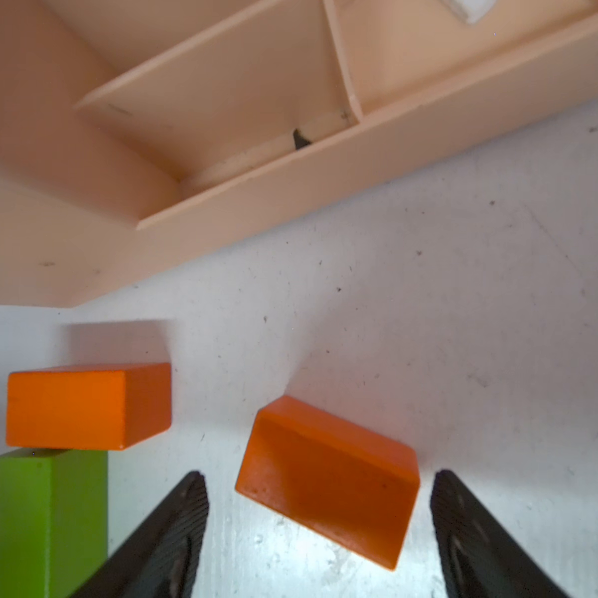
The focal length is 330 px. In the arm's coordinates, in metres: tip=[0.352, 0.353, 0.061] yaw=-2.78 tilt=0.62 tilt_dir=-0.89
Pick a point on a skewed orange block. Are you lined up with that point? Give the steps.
Skewed orange block: at (331, 474)
Spot straight below the gripper: (339, 463)
Gap right in the image ≈ -0.004 m
Gap up in the image ≈ -0.004 m
Image right, in the arm's axes = (cos(yaw), sin(yaw)) = (cos(-2.78), sin(-2.78)) = (-0.935, -0.354)
Image up, in the arm's axes = (-sin(yaw), cos(yaw)) = (0.354, -0.935)
Move = gap right × image right + gap up × image up = -0.004 × (-0.935, -0.354) + (-0.004) × (0.354, -0.935) = (0.002, 0.005) m
Target = tip + move = (0.352, 0.353) + (0.002, 0.005) = (0.354, 0.358) m
Distance to move = √(0.002² + 0.005²) = 0.005 m
Lined up (within 0.02 m)? 0.005 < 0.02, so yes
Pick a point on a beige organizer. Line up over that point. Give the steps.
Beige organizer: at (78, 148)
Spot straight below the gripper: (339, 463)
Gap right in the image ≈ -0.072 m
Gap up in the image ≈ 0.092 m
Image right, in the arm's axes = (cos(yaw), sin(yaw)) = (cos(-2.78), sin(-2.78)) = (-0.935, -0.354)
Image up, in the arm's axes = (-sin(yaw), cos(yaw)) = (0.354, -0.935)
Move = gap right × image right + gap up × image up = -0.072 × (-0.935, -0.354) + 0.092 × (0.354, -0.935) = (0.100, -0.061) m
Target = tip + move = (0.352, 0.353) + (0.100, -0.061) = (0.452, 0.292) m
Distance to move = √(0.100² + (-0.061)²) = 0.117 m
Lined up before moving (within 0.02 m)? 0.117 ≥ 0.02, so no
